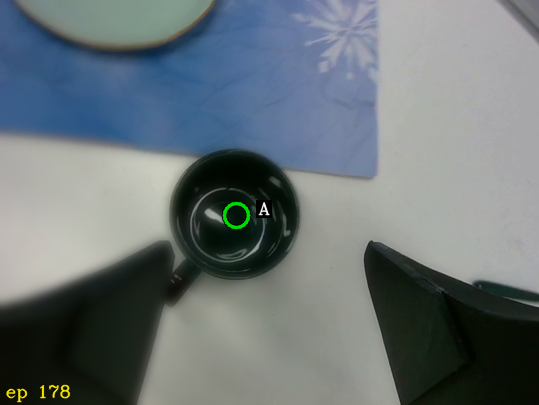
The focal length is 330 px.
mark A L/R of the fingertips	left
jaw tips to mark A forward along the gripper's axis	10.6 cm
